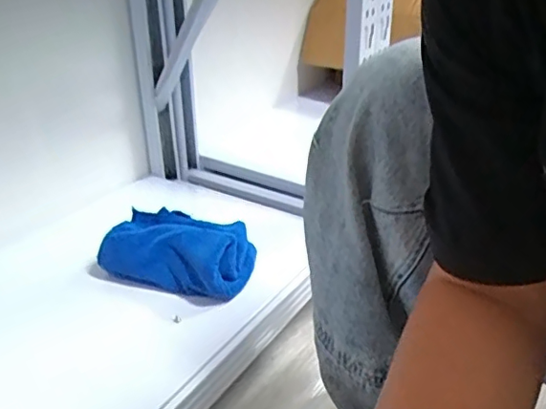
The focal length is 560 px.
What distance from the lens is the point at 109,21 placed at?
80.1 centimetres

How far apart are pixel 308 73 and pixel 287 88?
0.284ft

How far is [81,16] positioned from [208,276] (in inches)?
13.96

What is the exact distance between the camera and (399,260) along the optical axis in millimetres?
425

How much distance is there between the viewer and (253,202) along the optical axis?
1008mm

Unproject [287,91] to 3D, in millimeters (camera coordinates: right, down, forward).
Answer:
(35, -271, 1347)

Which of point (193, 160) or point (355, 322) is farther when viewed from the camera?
point (193, 160)

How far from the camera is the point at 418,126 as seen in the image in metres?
0.378

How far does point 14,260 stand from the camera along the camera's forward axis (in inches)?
32.10

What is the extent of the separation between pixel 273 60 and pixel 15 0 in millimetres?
800

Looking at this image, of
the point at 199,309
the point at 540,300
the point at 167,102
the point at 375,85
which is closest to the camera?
the point at 540,300

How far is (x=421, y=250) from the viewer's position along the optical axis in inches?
16.33

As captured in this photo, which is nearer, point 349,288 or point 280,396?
point 349,288

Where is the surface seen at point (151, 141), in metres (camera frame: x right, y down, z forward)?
(-0.210, -0.108, 0.989)

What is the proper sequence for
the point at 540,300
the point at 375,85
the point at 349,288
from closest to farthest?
the point at 540,300 < the point at 375,85 < the point at 349,288

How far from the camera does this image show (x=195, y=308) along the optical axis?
0.673 metres

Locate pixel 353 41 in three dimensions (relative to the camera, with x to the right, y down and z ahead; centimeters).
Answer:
(9.9, -20.1, 69.2)

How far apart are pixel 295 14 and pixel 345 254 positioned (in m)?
0.942

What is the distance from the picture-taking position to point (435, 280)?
1.186ft

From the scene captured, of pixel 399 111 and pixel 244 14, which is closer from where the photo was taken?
pixel 399 111

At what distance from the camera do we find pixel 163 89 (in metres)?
0.941

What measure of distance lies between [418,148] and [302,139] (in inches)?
43.24

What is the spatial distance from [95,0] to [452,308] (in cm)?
61.0
